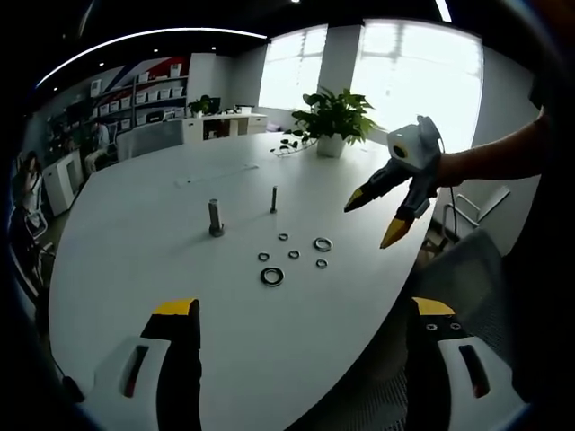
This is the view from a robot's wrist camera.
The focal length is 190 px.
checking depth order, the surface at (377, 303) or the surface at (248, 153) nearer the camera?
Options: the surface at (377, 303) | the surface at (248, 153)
the surface at (377, 303)
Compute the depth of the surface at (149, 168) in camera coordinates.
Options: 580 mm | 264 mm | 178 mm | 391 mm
580 mm
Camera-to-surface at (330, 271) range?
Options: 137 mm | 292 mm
292 mm
